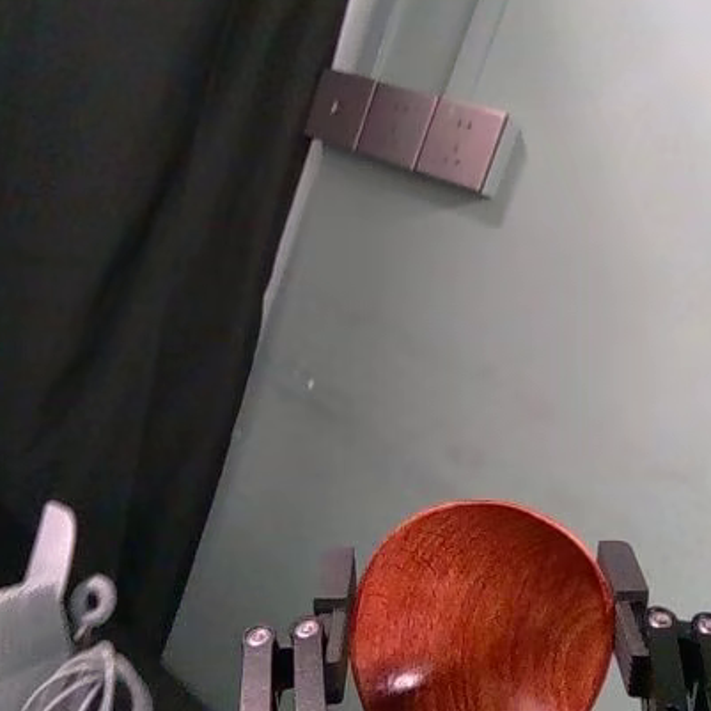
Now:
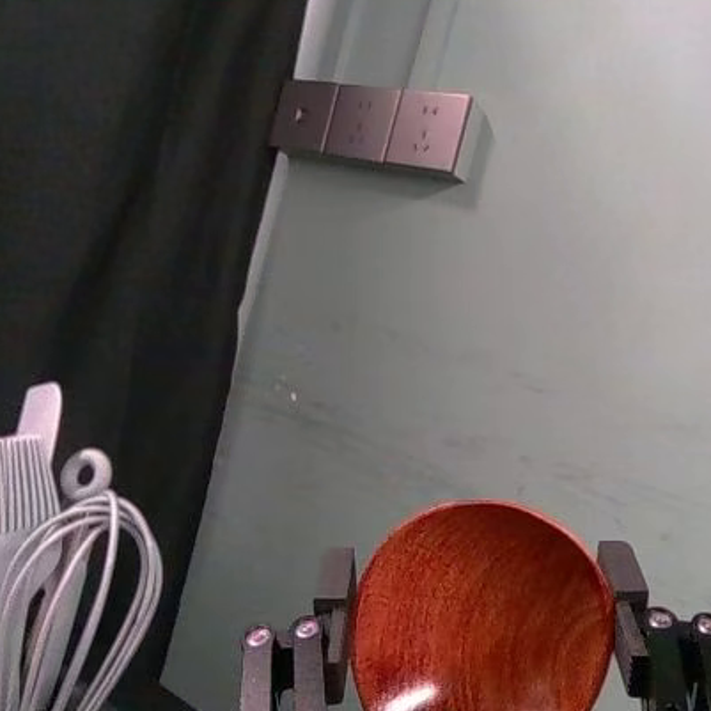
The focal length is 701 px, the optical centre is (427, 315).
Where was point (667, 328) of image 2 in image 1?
[674, 378]
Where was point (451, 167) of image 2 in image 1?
[480, 185]
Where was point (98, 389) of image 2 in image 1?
[127, 362]
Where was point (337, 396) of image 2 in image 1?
[351, 390]
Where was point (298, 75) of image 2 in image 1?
[337, 65]
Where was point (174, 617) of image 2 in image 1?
[188, 570]
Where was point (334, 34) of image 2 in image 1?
[376, 24]
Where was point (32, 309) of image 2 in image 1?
[67, 288]
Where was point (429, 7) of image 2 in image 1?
[476, 9]
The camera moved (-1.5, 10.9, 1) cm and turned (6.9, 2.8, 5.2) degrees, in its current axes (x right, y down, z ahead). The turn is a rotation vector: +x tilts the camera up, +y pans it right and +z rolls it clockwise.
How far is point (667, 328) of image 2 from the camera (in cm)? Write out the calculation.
In image 1: (674, 378)
Lens distortion: small
Without the rotation = (674, 378) rotated by (-6.9, -2.8, -5.2) degrees = (648, 441)
Shift in y = 441 - 328 = 113 px
Pixels from centre = 441 - 315 = 126 px
Depth = (focal length * move down - pixels from centre * move ahead) / shift = (701 * 10.9 - 126 * 1) / 113 = (7640.9 - 126) / 113 = 7514.9 / 113 = 66.5 cm
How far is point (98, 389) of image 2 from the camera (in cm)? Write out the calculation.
In image 1: (127, 362)
Lens distortion: small
Without the rotation = (127, 362) rotated by (-6.9, -2.8, -5.2) degrees = (89, 480)
Shift in y = 480 - 389 = 91 px
Pixels from centre = 480 - 315 = 165 px
Depth = (focal length * move down - pixels from centre * move ahead) / shift = (701 * 10.9 - 165 * 1) / 91 = (7640.9 - 165) / 91 = 7475.9 / 91 = 82.2 cm
